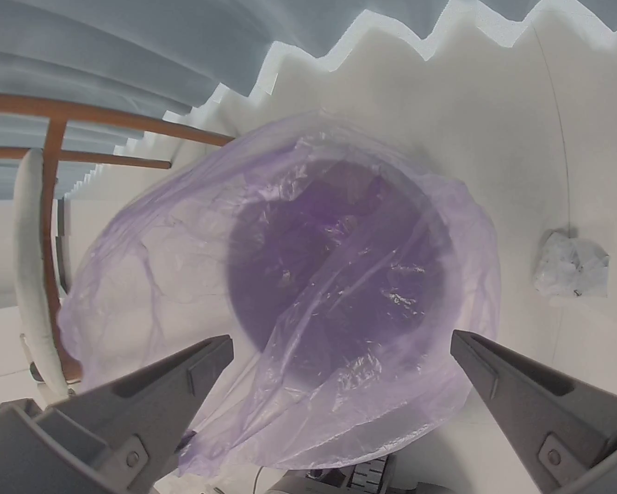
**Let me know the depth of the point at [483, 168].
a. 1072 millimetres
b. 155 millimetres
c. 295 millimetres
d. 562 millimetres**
c

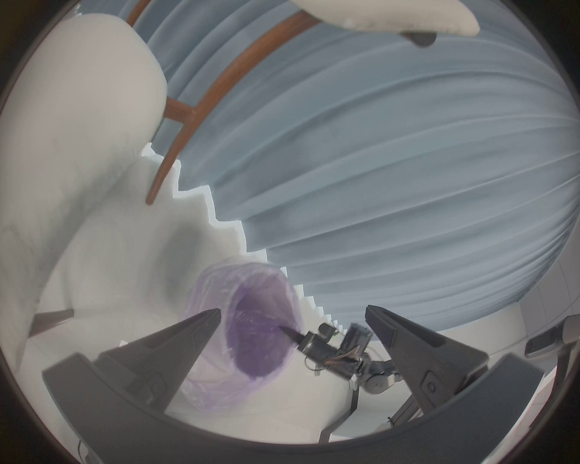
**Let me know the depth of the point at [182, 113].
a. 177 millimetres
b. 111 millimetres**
a

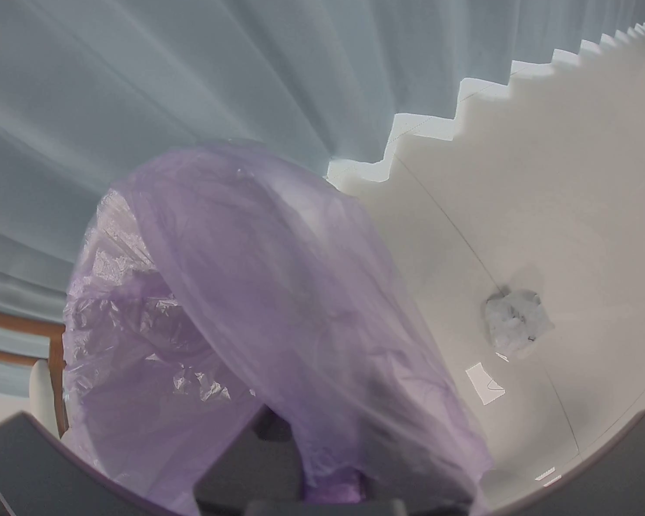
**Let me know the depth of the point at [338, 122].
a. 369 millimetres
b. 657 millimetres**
a

